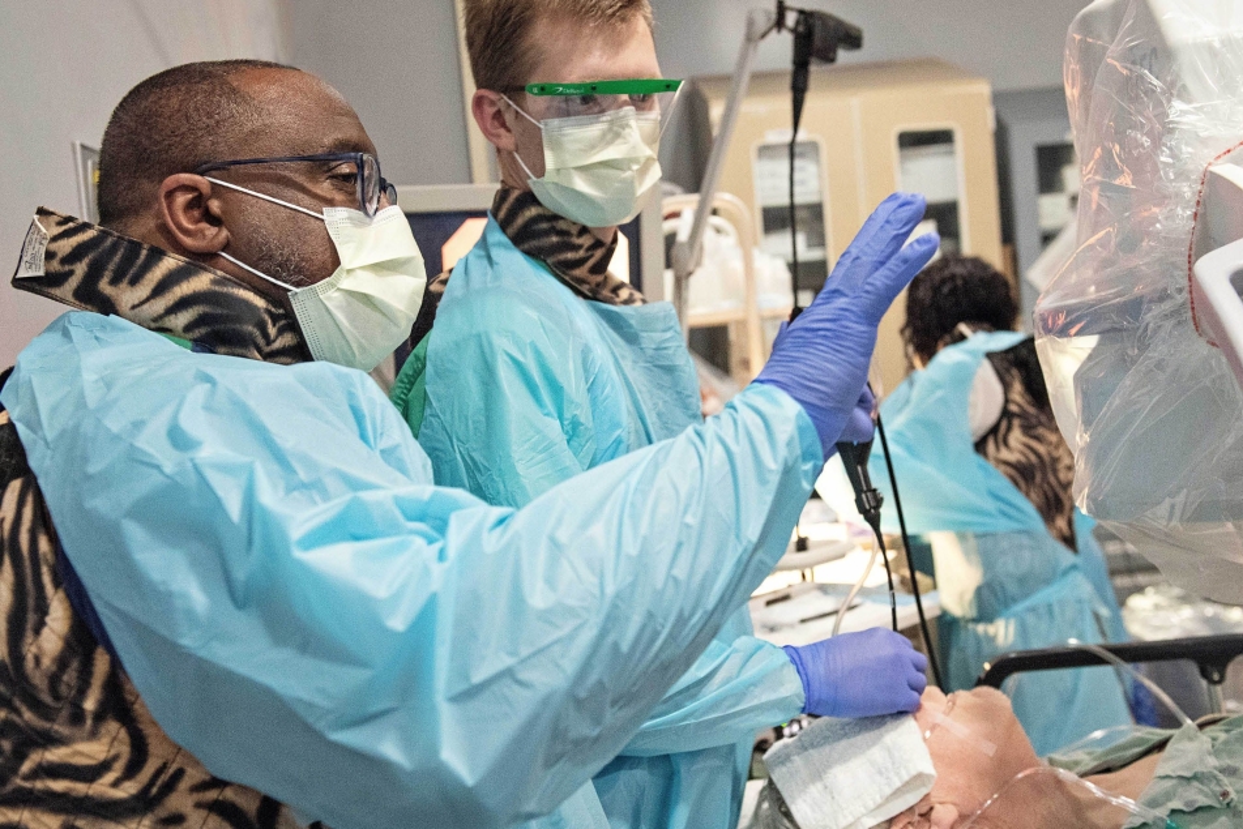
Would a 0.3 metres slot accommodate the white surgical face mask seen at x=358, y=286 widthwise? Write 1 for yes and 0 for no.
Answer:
1
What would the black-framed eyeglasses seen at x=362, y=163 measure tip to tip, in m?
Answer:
0.15 metres
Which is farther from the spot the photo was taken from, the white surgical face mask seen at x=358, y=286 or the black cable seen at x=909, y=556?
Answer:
the black cable
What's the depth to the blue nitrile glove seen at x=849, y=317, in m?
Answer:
1.22 metres
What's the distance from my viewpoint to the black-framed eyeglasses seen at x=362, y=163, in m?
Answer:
1.33 metres
